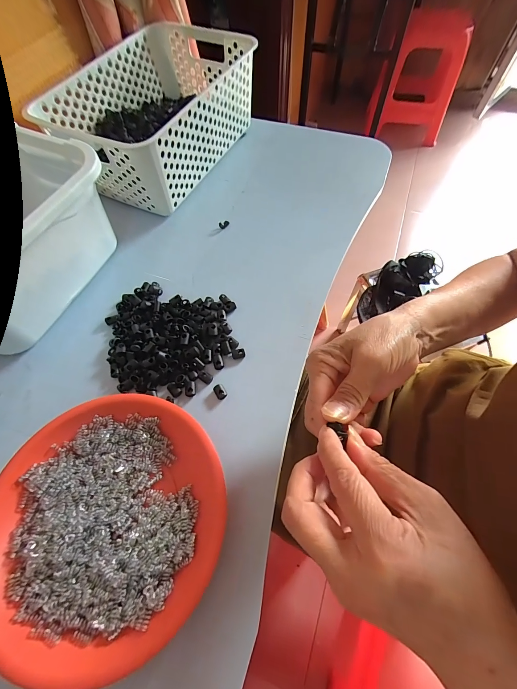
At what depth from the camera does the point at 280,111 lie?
4.816 ft

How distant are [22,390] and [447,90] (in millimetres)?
2060

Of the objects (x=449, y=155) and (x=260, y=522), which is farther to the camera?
(x=449, y=155)

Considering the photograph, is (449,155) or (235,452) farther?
(449,155)

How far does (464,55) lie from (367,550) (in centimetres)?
197.9

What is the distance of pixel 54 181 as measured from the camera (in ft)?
1.233

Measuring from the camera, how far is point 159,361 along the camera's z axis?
1.034 ft

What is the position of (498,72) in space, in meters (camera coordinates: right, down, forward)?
(1.159, -1.310, 1.404)

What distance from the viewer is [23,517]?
24.5 cm

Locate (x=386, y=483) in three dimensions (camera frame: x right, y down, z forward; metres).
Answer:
(0.077, 0.084, 0.175)

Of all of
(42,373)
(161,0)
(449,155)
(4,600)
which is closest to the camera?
(4,600)

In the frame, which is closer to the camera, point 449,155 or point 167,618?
point 167,618

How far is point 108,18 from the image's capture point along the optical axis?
0.424 meters

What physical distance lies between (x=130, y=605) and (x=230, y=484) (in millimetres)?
109

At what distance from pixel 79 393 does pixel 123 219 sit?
0.903 ft

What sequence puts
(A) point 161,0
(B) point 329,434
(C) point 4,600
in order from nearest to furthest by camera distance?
(B) point 329,434 → (C) point 4,600 → (A) point 161,0

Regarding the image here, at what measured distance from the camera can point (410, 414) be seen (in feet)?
1.224

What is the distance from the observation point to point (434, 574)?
0.130 m

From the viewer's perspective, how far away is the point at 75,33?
0.430 m

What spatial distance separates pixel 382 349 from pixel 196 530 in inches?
8.20

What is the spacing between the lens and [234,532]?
0.849 feet

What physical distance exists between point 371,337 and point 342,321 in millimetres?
904

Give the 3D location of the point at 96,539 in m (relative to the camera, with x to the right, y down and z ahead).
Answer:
(-0.130, 0.157, 0.234)
